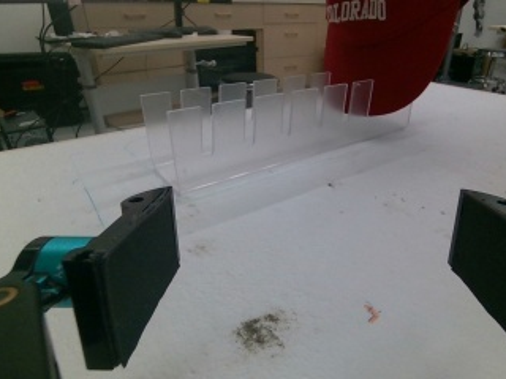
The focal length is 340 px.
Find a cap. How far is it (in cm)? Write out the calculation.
Location: (391, 48)
Endpoints: (324, 58), (441, 58)
Size in the image = 441 - 324 = 117 px
Real size ≈ 12.6 cm
Distance from the camera = focal length × real size / size in the image = 340 × 12.6 / 117 = 36.6 cm
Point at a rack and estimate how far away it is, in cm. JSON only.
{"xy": [261, 130], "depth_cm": 29.9}
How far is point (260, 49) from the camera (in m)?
2.876
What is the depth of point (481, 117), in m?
0.479
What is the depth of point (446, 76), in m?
3.509
